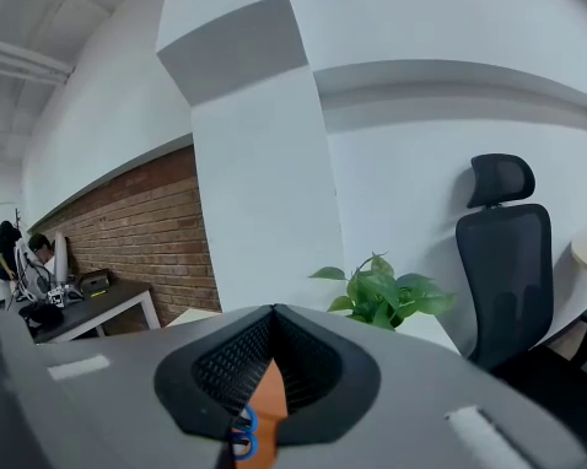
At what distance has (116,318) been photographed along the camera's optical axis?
1.034 metres

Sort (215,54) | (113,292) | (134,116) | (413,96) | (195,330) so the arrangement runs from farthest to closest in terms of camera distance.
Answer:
(113,292)
(134,116)
(413,96)
(215,54)
(195,330)

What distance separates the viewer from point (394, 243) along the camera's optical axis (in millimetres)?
634

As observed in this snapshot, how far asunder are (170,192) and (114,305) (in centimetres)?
68.7

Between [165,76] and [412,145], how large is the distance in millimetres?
1047

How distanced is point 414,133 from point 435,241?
395 mm

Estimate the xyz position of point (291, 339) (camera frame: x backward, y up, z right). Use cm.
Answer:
(-8.8, -5.3, 0.0)

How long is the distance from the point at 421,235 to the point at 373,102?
0.504 metres

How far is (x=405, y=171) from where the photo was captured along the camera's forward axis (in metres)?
0.575

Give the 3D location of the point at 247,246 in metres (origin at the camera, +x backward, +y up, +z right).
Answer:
(-0.537, -0.036, -0.135)

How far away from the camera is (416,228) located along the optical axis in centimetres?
60.9

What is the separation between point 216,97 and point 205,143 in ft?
0.501

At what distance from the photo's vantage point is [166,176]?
2.498 feet

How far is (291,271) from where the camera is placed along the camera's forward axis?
52.3 centimetres

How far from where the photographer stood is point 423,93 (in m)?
0.497

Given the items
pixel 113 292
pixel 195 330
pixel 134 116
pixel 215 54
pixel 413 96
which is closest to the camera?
pixel 195 330

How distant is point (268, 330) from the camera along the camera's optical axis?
3.85 inches

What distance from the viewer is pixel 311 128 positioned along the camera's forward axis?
1.427 feet

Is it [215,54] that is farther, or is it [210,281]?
[210,281]

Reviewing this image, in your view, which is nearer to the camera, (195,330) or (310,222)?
(195,330)

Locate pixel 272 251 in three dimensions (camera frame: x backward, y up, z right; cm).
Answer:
(-52.3, -4.8, -6.0)

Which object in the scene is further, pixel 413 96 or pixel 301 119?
pixel 413 96

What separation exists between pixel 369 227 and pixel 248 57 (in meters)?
0.659
